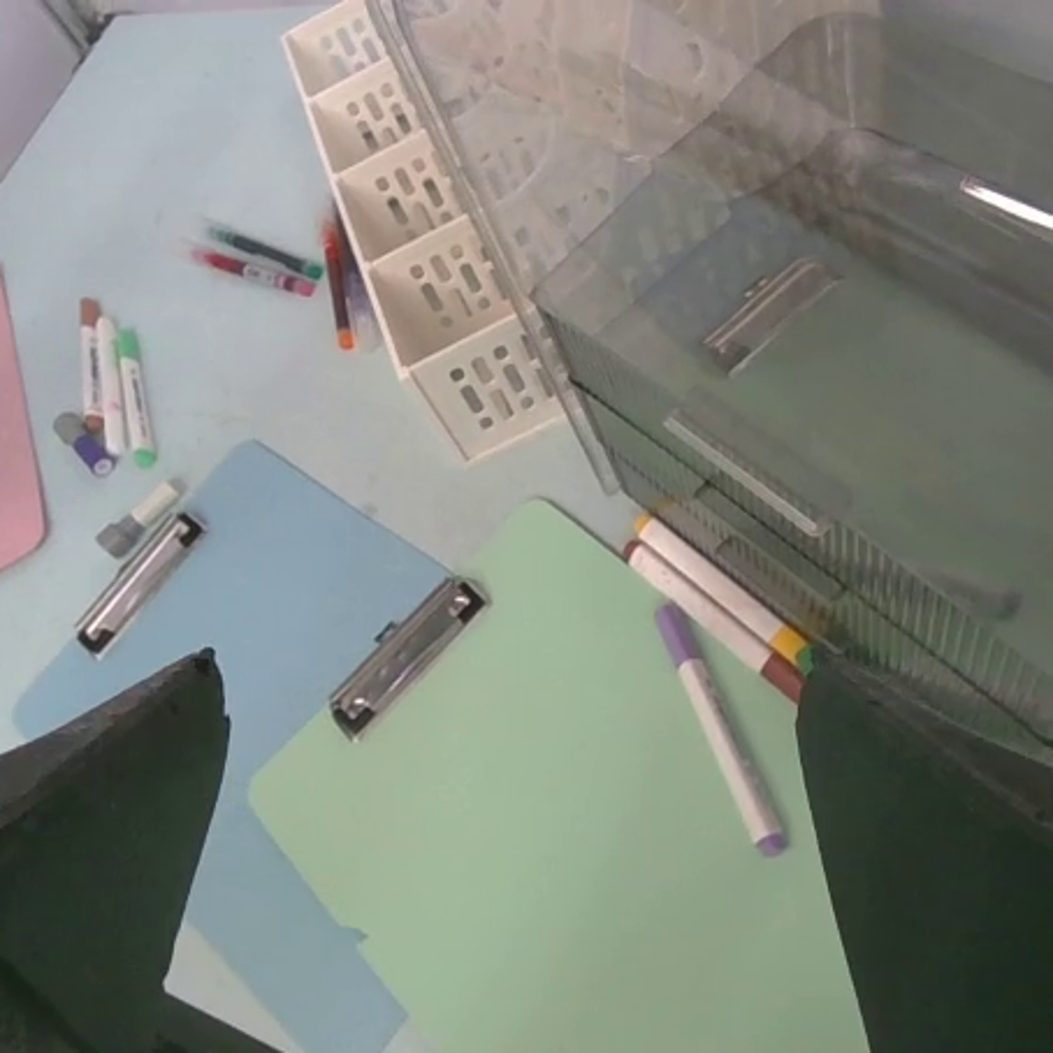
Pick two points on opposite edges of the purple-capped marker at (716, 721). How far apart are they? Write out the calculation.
True span: about 12.2 cm
Edge pixels: (665, 607), (776, 852)
Span in pixels = sqrt((776 - 665)^2 + (852 - 607)^2) = 269 px
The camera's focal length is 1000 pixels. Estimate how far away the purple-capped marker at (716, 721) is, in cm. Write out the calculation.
Depth = focal length * true span / span in pixels = 1000 * 12.2 / 269 = 45.4 cm
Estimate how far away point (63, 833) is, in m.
0.094
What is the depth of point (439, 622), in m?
0.517
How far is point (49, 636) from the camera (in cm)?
60.5
